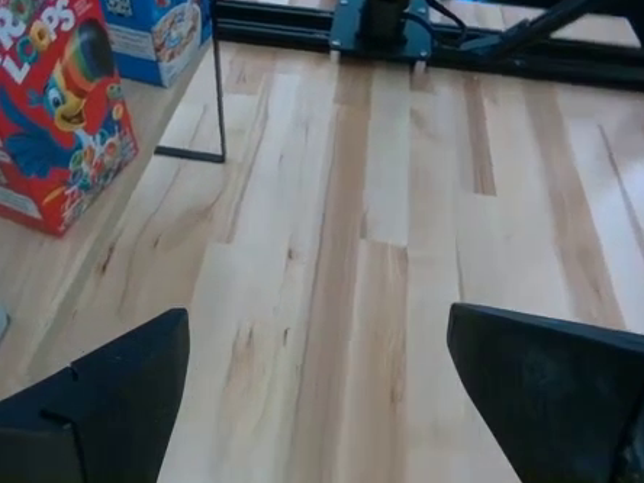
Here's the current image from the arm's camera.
Depth of the point at (174,47) from the viewer?
=> 11.9 inches
ok so the point at (351,373) and the point at (559,460), which one is further away from the camera in this shot
=> the point at (351,373)
distance from camera to the point at (276,234)?
=> 16.9 inches
Estimate the camera's range to the point at (643,250).
=> 18.3 inches
What's the camera depth reading for the point at (138,151)?
=> 10.6 inches
How far back from the lens is the point at (22,154)?
=> 7.2 inches
